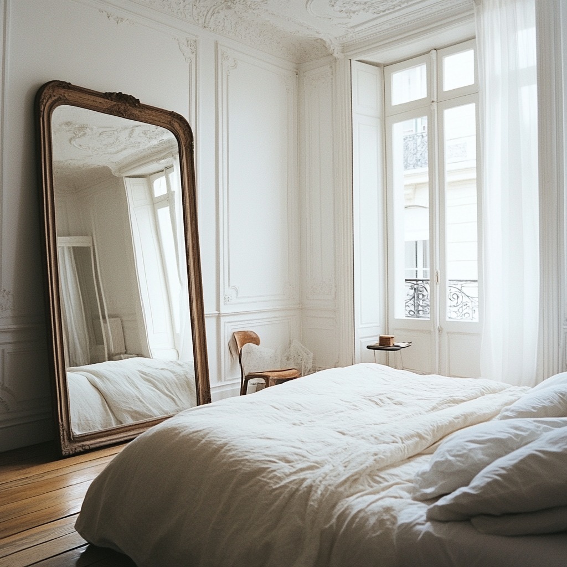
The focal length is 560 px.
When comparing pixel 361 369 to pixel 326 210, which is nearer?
pixel 361 369

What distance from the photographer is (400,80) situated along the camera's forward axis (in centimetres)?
507

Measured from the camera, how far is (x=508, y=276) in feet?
13.1

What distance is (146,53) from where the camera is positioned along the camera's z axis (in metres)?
4.14

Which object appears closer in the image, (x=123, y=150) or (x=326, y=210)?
(x=123, y=150)

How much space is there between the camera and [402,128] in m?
5.07

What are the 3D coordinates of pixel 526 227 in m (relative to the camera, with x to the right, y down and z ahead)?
(1.71, -0.39, 3.90)

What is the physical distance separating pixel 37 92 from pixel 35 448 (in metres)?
2.26

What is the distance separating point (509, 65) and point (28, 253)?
354 centimetres

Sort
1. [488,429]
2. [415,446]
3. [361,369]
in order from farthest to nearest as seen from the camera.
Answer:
[361,369] > [415,446] > [488,429]

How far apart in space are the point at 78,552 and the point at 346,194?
357 cm

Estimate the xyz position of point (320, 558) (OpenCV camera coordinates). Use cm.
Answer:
(10, 72, 145)

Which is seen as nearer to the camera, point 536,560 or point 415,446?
point 536,560

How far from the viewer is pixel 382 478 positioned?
5.46 feet

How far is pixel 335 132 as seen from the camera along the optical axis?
502 cm

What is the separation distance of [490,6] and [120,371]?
369 cm

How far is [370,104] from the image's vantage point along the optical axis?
5074mm

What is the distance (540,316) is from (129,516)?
9.78 feet

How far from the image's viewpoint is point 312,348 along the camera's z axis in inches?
207

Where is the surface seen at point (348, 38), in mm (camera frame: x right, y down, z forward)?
(564, -2141, 4863)

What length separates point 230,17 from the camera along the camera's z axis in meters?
4.54

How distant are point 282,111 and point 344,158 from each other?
77 centimetres

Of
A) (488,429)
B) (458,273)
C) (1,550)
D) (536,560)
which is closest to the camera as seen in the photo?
(536,560)
